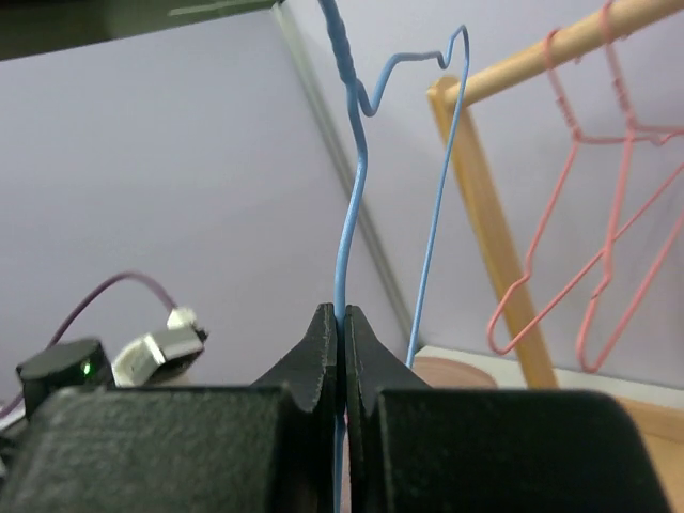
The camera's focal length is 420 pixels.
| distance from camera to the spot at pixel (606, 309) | 70.5 centimeters |
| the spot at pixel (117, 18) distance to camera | 215.7 centimeters |
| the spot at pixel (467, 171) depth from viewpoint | 50.7 centimeters |
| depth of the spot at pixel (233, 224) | 90.5 centimeters |
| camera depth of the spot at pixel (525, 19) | 59.6 centimeters |
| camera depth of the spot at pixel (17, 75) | 70.1 centimeters |
